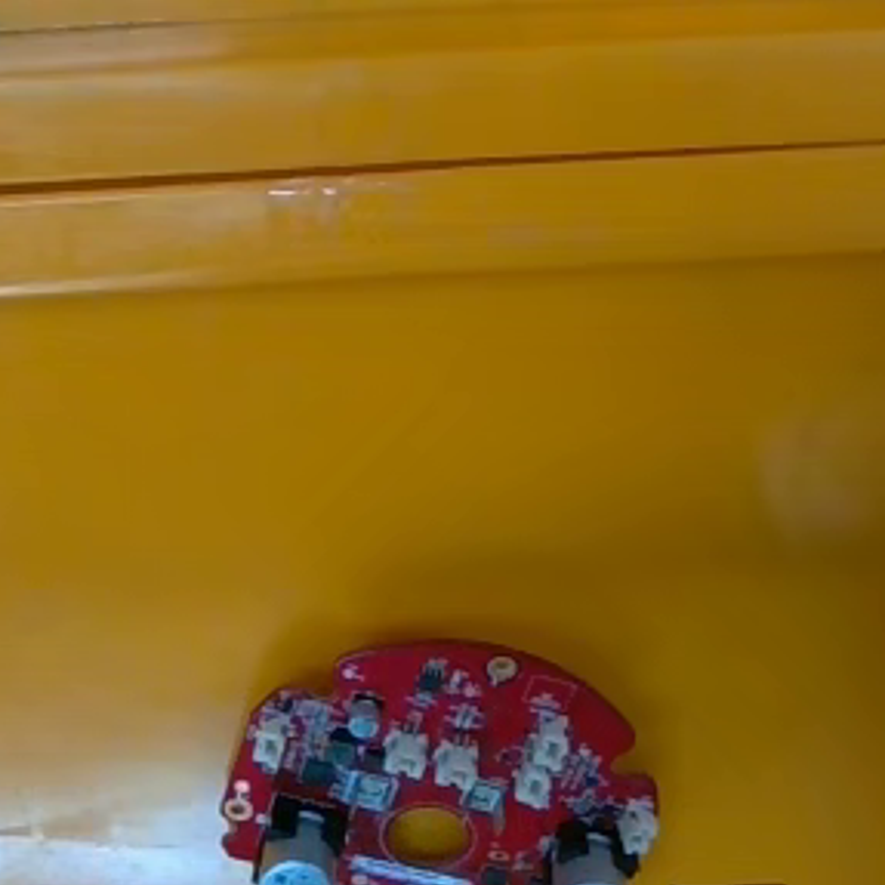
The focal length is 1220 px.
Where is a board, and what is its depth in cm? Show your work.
Location: (433, 831)
Edges: (223, 797), (655, 797)
Size in the image = 655 - 223 = 432 px
Physical size ≈ 9.3 cm
Distance from the camera = focal length · physical size / size in the image = 1220 · 9.3 / 432 = 26.3 cm
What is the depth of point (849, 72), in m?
0.167
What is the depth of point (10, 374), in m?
0.242
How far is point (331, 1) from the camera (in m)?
0.223
